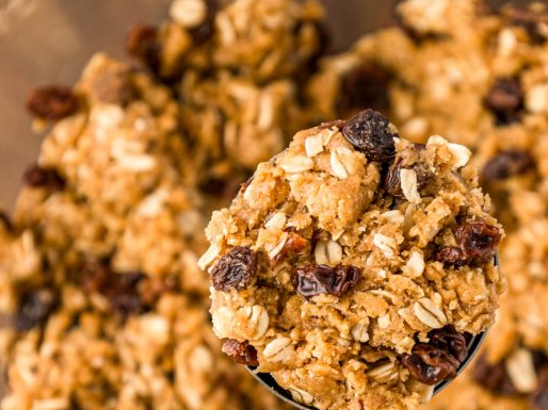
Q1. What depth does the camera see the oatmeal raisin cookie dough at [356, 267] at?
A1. Around 11.0 inches.

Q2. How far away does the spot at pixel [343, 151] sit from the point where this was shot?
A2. Around 11.1 inches.

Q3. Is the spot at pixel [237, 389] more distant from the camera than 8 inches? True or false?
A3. True.

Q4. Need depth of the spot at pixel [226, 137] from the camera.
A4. Around 13.9 inches.

